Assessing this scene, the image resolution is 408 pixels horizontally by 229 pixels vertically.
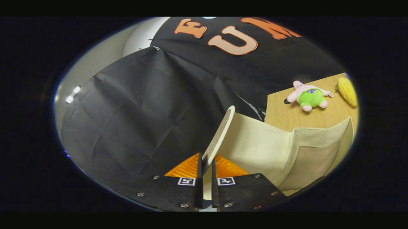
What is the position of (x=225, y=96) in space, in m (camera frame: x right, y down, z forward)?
(0.144, -0.123, 0.673)

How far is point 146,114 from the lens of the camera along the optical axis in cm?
44.1

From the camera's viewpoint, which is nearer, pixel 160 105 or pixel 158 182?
pixel 158 182

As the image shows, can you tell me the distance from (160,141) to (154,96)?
0.776ft

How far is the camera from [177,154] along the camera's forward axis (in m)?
0.479

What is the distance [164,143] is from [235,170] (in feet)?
1.459

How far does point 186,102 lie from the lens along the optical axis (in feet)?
1.794

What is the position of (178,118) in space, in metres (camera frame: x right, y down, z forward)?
(-0.133, 0.017, 0.514)

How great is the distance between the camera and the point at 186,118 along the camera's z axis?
0.535 m

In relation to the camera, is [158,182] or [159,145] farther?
[159,145]

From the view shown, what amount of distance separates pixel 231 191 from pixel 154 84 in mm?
570

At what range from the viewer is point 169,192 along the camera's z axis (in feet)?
0.173

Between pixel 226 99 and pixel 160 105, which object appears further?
pixel 226 99

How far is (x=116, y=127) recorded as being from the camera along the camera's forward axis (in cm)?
34.4

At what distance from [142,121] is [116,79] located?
12.70 inches

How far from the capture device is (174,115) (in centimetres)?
50.7

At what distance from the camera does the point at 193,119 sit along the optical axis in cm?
55.1
